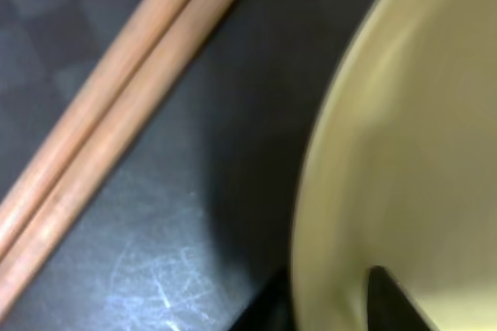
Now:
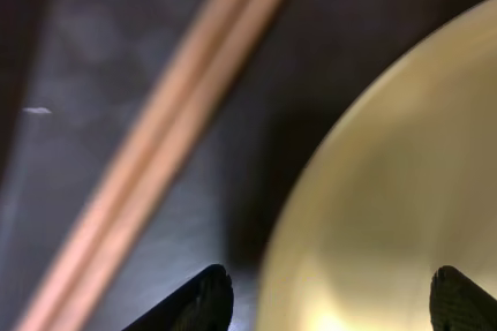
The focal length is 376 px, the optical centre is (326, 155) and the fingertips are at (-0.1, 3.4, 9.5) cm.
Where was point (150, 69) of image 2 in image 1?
[102, 32]
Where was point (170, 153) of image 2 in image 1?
[116, 131]
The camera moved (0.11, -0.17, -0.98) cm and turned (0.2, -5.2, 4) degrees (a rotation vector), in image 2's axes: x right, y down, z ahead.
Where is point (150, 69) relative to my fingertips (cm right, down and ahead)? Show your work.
In image 1: (102, 32)
Lens distortion: small
With the camera's turn undone = (102, 32) rotated by (-0.2, 5.2, -4) degrees = (139, 53)
Disparity in y = 53 − 69 = -16 px
Pixels from centre = 53 − 155 = -102 px
Depth = (focal length × move down − pixels from centre × move ahead) ÷ disparity = (376 × (-0.17) − (-102) × (-0.98)) ÷ (-16) = (-63.92 − 99.96) ÷ (-16) = -163.88 ÷ (-16) = 10.2 cm
Right of the camera = (x − centre x) × depth ÷ focal length = (150 − 326) × 10.2 ÷ 376 = -4.8 cm
Down from the camera = (y − centre y) × depth ÷ focal length = (69 − 155) × 10.2 ÷ 376 = -2.3 cm
From the fingertips = (right, down, depth) − fingertips = (-4.8, -2.3, 10.2) − (-0.1, 3.4, 9.5) = (-4.7, -5.7, 0.7) cm
Between the fingers? no
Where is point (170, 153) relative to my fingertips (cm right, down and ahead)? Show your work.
In image 1: (116, 131)
Lens distortion: small
With the camera's turn undone = (116, 131) rotated by (-0.2, 5.2, -4) degrees = (158, 146)
Disparity in x = 158 − 170 = -12 px
Pixels from centre = 158 − 326 = -168 px
Depth = (focal length × move right − pixels from centre × move ahead) ÷ disparity = (376 × 0.11 − (-168) × (-0.98)) ÷ (-12) = (41.36 − 164.64) ÷ (-12) = -123.28 ÷ (-12) = 10.3 cm
Right of the camera = (x − centre x) × depth ÷ focal length = (170 − 326) × 10.3 ÷ 376 = -4.3 cm
Down from the camera = (y − centre y) × depth ÷ focal length = (153 − 155) × 10.3 ÷ 376 = -0.1 cm
From the fingertips = (right, down, depth) − fingertips = (-4.3, -0.1, 10.3) − (-0.1, 3.4, 9.5) = (-4.2, -3.5, 0.8) cm
Between the fingers? no
